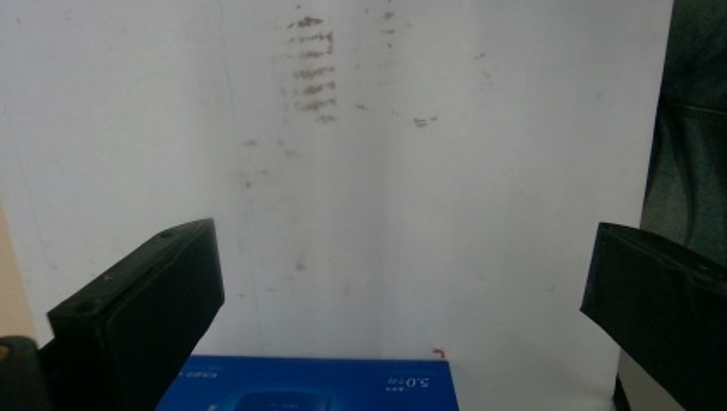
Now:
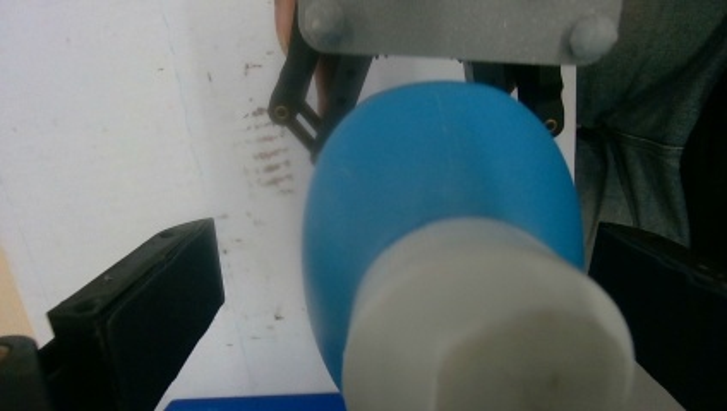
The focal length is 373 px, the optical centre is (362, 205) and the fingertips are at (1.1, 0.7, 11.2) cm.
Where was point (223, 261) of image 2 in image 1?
[245, 196]
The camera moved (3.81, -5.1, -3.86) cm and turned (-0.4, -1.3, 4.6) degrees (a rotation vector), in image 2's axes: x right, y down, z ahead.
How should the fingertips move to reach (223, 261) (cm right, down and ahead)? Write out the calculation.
Same point in image 1: (245, 196)
Lens distortion: small
With the camera's turn undone = (245, 196) rotated by (0.4, 1.3, -4.6) degrees = (254, 202)
Disparity in y = 202 − 261 = -59 px
Pixels from centre = 202 − 205 = -3 px
Depth = (focal length × move down − pixels from centre × move ahead) ÷ disparity = (373 × (-5.1) − (-3) × (-3.86)) ÷ (-59) = (-1902.3 − 11.58) ÷ (-59) = -1913.88 ÷ (-59) = 32.4 cm
Right of the camera = (x − centre x) × depth ÷ focal length = (223 − 362) × 32.4 ÷ 373 = -12.1 cm
Down from the camera = (y − centre y) × depth ÷ focal length = (261 − 205) × 32.4 ÷ 373 = 4.9 cm
From the fingertips = (right, down, depth) − fingertips = (-12.1, 4.9, 32.4) − (1.1, 0.7, 11.2) = (-13.2, 4.2, 21.2) cm
Would the fingertips close on that exact spot? no
